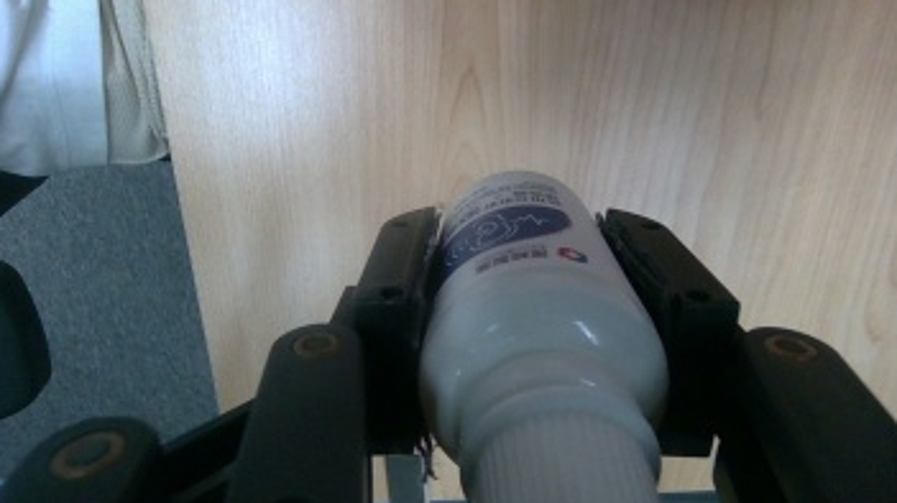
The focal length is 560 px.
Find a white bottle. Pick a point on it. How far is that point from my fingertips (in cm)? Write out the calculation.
Where the fingertips would meet: pixel (508, 264), depth ≈ 11.2 cm
White bottle: pixel (543, 363), depth ≈ 6.5 cm
Ahead = object depth − fingertip depth = 6.5 − 11.2 = -4.7 cm
Right of the fingertips ≈ 0.0 cm
Down from the fingertips ≈ 0.9 cm
Distance = √(ahead² + right² + down²) = √((-4.7)² + 0.0² + 0.9²) = 4.8 cm
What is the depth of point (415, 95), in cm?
23.0
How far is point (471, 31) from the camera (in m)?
0.222
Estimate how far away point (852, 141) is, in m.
0.252
